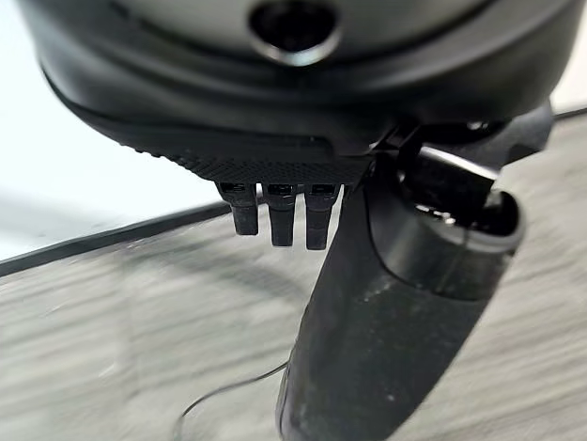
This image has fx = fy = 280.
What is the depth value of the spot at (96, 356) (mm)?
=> ~572 mm
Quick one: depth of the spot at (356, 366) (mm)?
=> ~62 mm
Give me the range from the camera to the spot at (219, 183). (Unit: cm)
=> ~12.1 cm
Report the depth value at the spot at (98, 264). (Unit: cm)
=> ~64.3 cm
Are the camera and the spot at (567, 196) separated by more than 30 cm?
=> yes
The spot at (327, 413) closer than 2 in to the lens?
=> no
